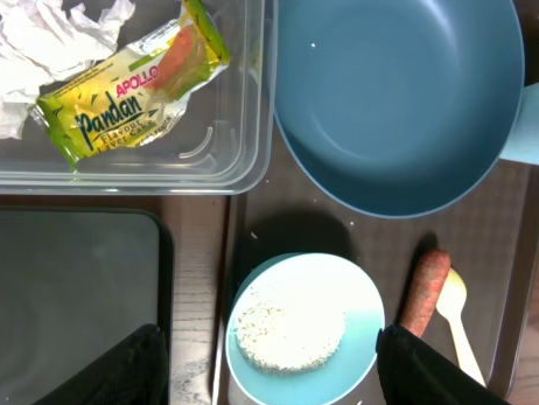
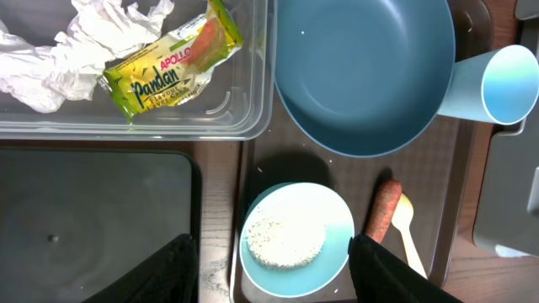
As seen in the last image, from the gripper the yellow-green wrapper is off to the left.
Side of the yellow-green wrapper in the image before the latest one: left.
